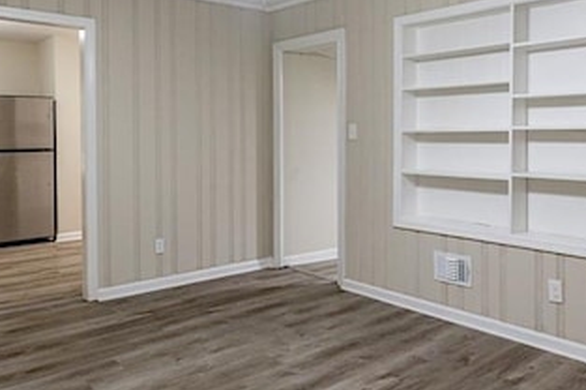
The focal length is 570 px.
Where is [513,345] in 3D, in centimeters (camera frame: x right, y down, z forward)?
(132, 88, 345)

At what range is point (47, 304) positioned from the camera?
4525 mm

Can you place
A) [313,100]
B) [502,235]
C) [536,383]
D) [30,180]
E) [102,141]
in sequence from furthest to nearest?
[30,180]
[313,100]
[102,141]
[502,235]
[536,383]

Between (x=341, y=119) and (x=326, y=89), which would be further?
(x=326, y=89)

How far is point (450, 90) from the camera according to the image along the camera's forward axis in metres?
3.93

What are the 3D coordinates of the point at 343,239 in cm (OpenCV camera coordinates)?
(42, 34, 469)

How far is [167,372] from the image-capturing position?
128 inches

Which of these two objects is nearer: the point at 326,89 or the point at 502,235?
the point at 502,235

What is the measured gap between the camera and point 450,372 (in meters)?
3.15

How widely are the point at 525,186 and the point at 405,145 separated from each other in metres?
0.94

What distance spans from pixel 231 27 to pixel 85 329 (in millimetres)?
2705

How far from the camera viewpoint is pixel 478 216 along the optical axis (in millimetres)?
3912

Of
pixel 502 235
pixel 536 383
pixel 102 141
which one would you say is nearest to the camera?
pixel 536 383

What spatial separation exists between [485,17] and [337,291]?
2.38 metres

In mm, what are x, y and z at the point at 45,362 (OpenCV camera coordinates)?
(-1368, 908, 3436)

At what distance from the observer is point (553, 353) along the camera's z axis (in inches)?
131

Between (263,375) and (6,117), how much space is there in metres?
4.96

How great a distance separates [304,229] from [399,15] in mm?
2412

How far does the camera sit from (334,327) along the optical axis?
152 inches

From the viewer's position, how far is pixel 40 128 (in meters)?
6.84

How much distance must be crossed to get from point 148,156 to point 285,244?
157 centimetres

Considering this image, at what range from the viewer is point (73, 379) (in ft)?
10.5
